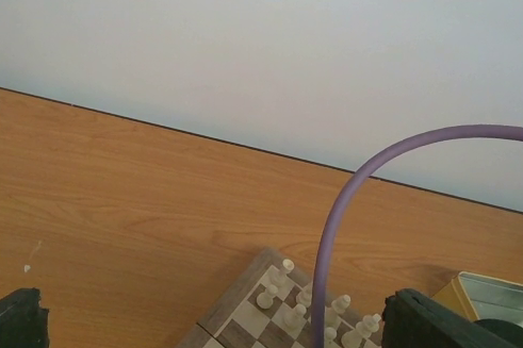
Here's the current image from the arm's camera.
Seen from the camera, the pawn located at column 264, row 299 lies at a depth of 17 inches.
The along-axis distance from the fingertips to the board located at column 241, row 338 works out to 9 inches.
Aiming the tool tip at the board without moving forward requires 1 inch to the right and 10 inches down.
The side offset from the fingertips to the pawn located at column 264, row 299 works out to 2 inches to the right.
